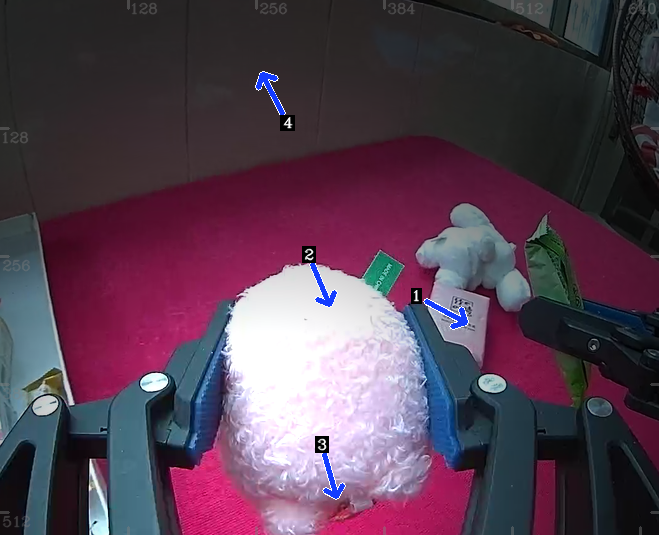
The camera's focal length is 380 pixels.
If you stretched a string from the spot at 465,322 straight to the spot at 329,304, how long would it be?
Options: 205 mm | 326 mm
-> 205 mm
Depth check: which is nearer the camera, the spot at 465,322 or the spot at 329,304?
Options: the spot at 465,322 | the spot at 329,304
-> the spot at 329,304
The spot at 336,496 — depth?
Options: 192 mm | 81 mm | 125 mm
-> 81 mm
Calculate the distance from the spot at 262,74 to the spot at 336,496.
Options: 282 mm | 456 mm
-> 456 mm
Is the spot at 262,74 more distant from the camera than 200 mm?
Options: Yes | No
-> Yes
